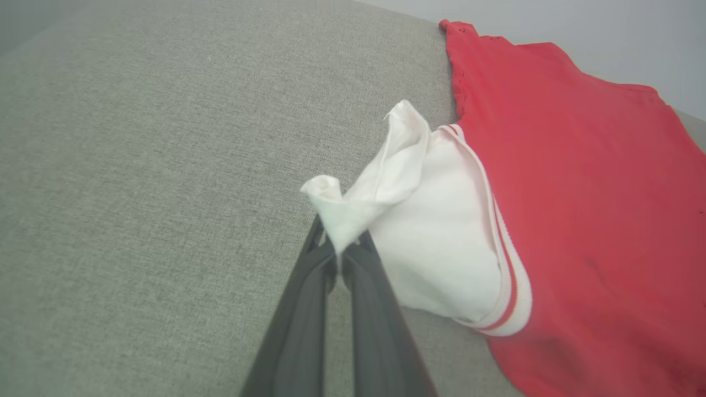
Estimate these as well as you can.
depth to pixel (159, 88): 20.9 centimetres
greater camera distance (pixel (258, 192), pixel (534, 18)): pixel (534, 18)
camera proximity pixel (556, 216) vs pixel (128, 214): pixel (128, 214)
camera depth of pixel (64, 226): 14.9 centimetres
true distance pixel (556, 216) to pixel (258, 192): 21.9 centimetres
